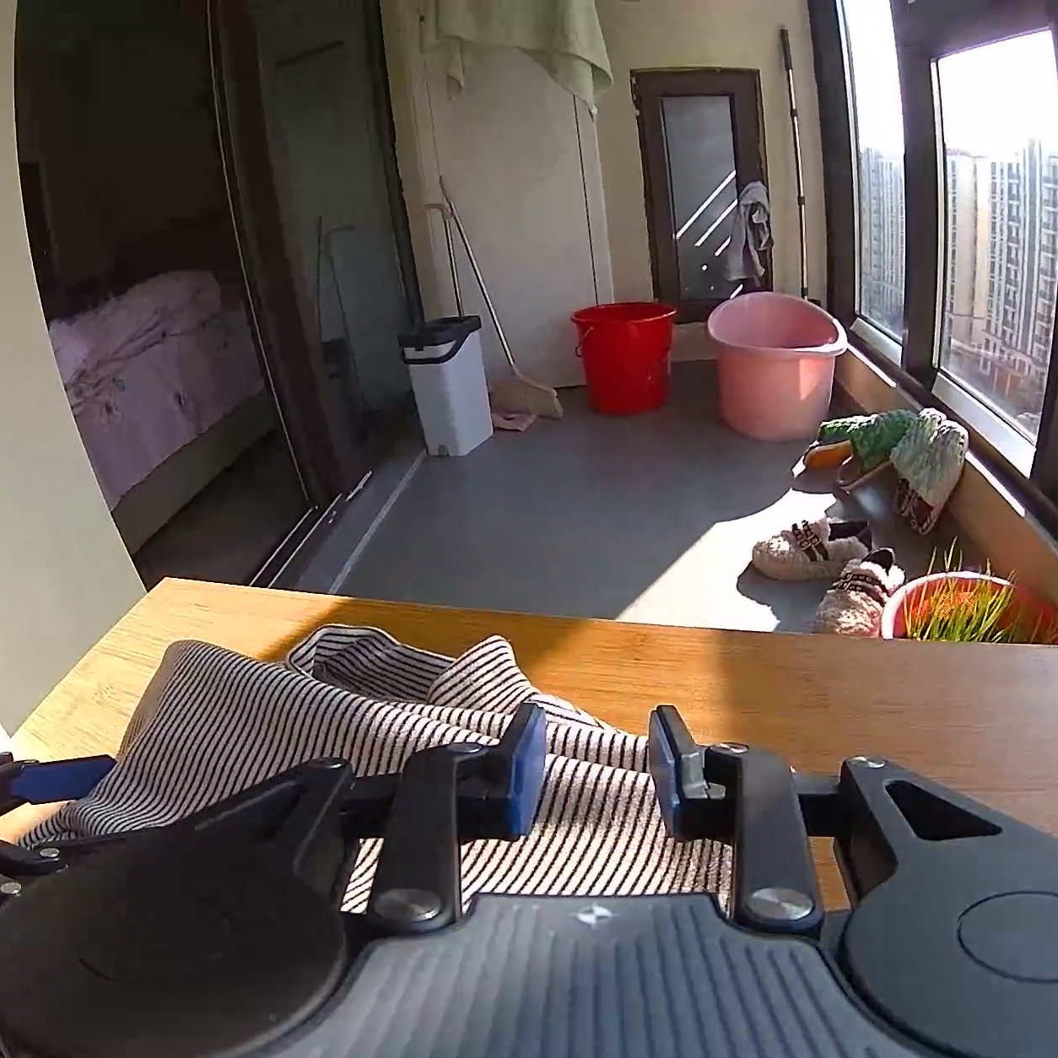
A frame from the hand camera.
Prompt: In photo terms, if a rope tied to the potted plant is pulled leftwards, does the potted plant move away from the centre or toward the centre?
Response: toward the centre

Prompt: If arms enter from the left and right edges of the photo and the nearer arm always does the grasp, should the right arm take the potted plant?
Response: yes

